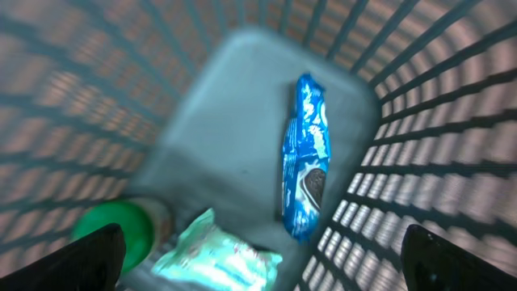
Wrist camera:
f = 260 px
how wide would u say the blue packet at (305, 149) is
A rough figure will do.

2 inches.

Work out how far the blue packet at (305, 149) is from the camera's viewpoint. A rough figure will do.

12 inches.

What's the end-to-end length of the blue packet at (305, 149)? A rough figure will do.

7 inches.

